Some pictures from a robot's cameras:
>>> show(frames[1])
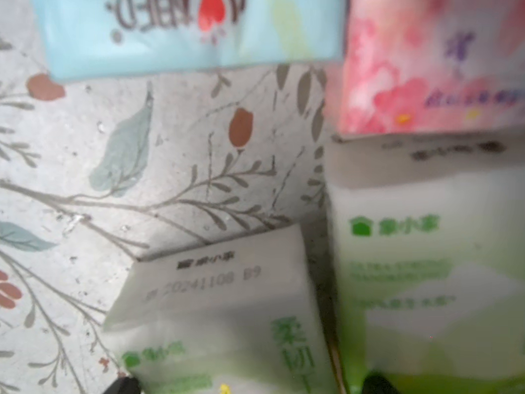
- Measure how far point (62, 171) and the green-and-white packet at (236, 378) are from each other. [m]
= 0.071
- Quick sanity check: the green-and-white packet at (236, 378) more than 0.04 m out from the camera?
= yes
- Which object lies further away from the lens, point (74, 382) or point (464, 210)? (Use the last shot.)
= point (74, 382)
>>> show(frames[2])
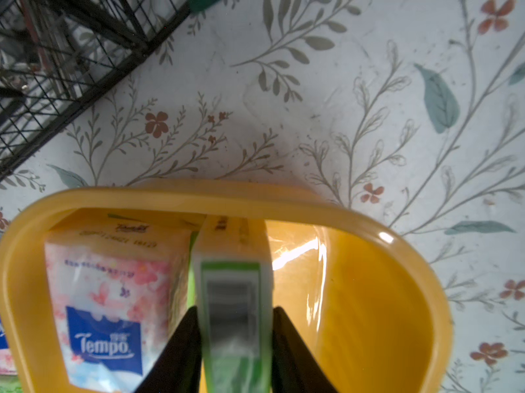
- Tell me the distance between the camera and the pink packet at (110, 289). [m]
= 0.080
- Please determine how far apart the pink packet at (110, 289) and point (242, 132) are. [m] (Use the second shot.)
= 0.095
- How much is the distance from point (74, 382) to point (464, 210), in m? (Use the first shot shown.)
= 0.143
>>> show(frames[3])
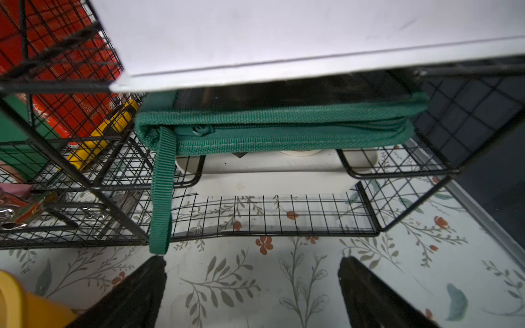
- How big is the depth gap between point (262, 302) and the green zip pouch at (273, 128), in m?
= 0.032
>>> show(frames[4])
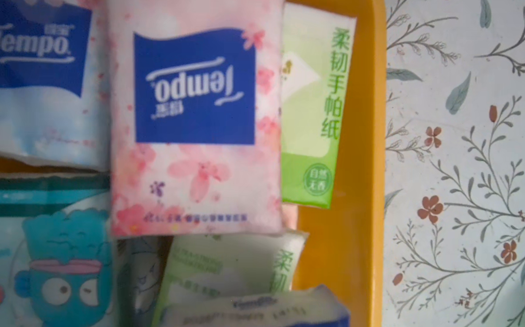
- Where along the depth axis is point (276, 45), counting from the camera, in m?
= 0.087
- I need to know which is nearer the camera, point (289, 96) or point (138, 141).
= point (138, 141)
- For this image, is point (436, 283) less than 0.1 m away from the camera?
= no
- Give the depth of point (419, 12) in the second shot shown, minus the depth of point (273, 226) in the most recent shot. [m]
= 0.026
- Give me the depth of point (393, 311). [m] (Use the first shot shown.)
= 0.077
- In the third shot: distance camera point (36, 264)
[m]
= 0.173
